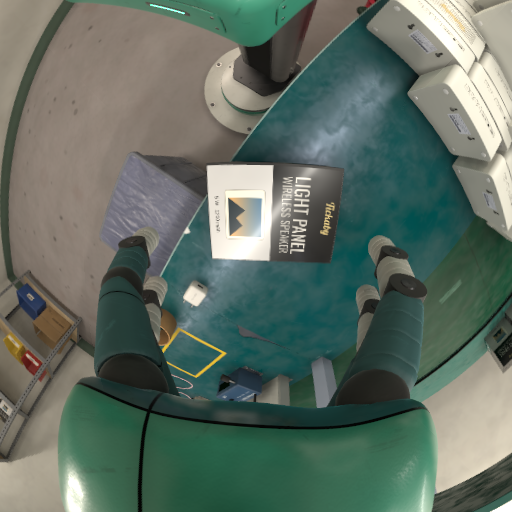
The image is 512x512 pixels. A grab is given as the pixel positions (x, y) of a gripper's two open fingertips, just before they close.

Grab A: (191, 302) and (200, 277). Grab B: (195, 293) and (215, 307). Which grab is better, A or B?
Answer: A

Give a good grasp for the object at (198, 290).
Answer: [[184, 283], [208, 298]]

